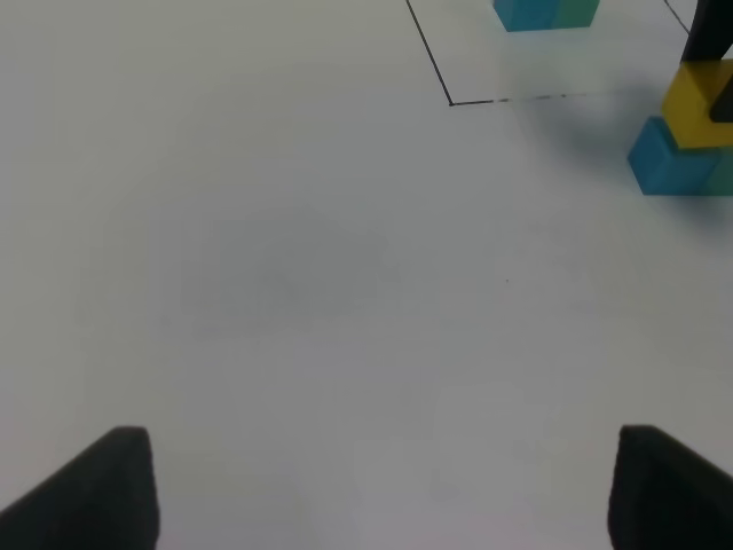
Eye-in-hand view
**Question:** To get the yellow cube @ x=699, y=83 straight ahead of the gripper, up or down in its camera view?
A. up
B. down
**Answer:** A

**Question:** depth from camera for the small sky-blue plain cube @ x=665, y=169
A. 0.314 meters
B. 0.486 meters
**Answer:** B

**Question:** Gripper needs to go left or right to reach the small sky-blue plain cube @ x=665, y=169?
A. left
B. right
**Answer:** B

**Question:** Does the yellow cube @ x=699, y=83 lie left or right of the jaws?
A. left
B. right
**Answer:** B

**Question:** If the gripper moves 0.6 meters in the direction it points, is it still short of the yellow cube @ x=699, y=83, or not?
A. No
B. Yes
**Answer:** A

